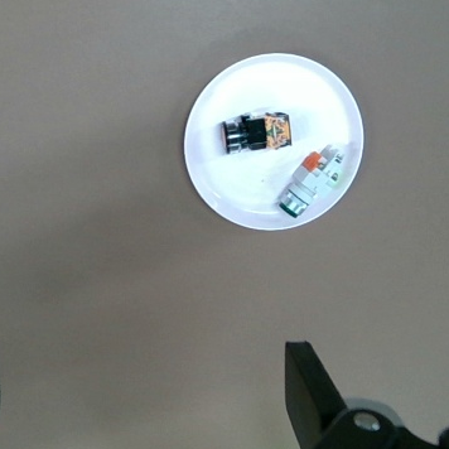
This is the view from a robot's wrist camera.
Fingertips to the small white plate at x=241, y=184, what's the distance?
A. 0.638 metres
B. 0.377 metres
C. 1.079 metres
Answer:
B. 0.377 metres
